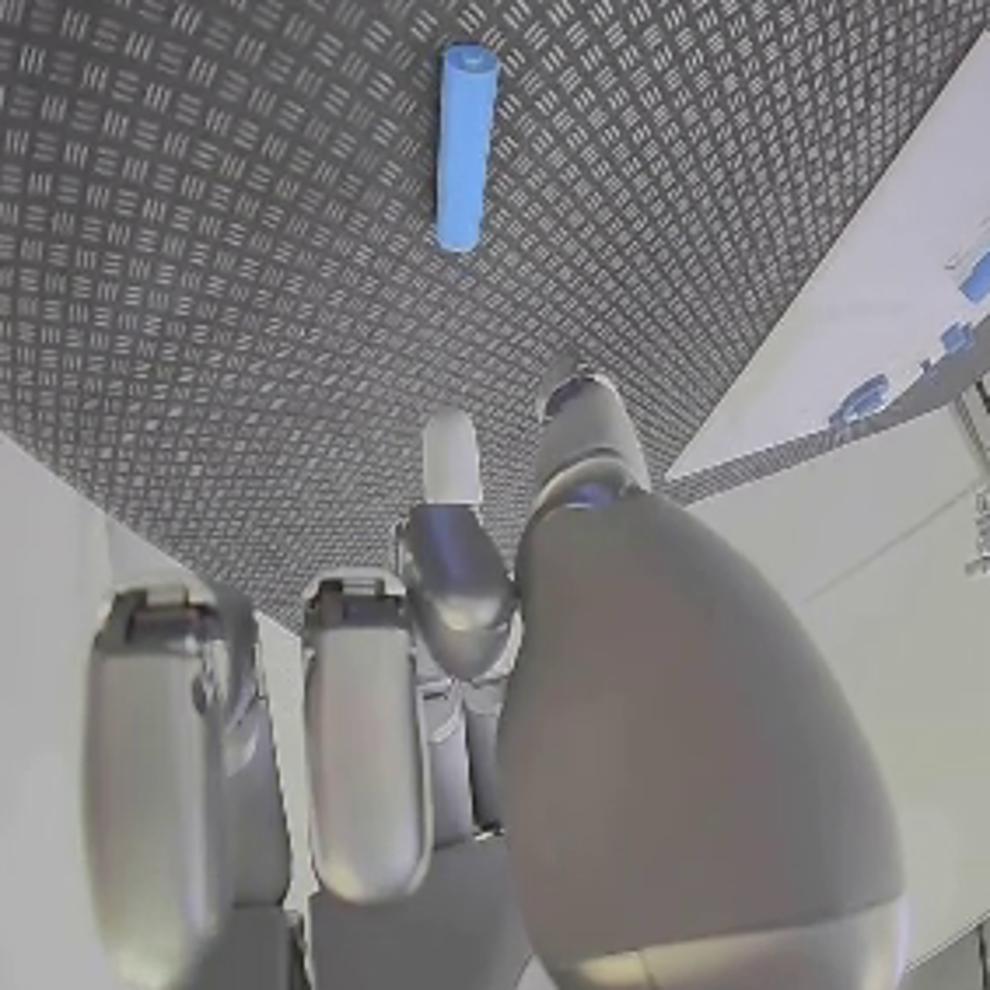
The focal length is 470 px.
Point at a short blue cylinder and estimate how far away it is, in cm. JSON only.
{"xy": [470, 71], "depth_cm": 9.1}
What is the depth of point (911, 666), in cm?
108.1
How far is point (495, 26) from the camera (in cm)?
9.3
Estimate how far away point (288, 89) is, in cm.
8.5
